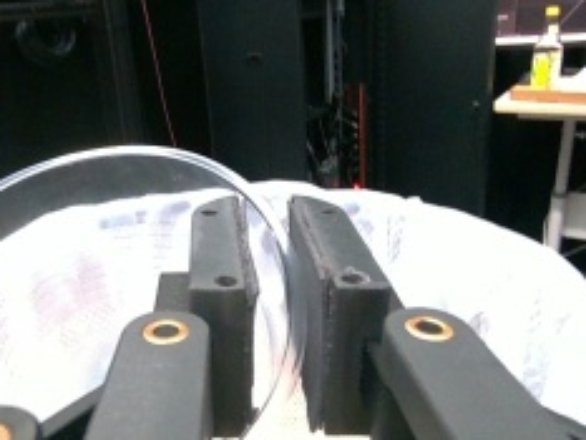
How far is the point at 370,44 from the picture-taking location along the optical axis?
189.0 cm

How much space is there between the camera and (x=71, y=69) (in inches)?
54.61

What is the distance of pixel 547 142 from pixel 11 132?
1.579 m

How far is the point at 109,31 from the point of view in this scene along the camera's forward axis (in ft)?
4.413

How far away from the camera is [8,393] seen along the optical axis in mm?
165

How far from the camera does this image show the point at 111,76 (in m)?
1.392

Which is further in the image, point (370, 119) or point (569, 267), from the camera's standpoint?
point (370, 119)

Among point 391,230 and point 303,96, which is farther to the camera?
point 303,96

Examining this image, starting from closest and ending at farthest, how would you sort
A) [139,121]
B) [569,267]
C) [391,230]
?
[569,267]
[391,230]
[139,121]

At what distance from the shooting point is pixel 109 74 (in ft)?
4.590

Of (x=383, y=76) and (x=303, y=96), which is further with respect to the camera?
(x=383, y=76)

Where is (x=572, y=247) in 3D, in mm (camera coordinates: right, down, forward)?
(929, 91, 1979)

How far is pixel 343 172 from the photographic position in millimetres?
2165

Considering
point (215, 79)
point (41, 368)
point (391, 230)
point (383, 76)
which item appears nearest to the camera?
point (41, 368)

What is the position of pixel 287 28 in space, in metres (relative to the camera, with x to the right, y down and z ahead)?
(-0.017, -0.525, 1.494)

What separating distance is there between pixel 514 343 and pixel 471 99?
1526 millimetres

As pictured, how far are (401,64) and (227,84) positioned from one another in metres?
0.586

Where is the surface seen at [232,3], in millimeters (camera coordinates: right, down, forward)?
(-174, -619, 1534)

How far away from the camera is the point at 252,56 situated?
156.5 cm

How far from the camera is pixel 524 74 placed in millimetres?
1640

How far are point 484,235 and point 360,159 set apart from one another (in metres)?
1.877

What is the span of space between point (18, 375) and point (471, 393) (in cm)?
15.5

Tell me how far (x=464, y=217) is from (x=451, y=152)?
5.072ft
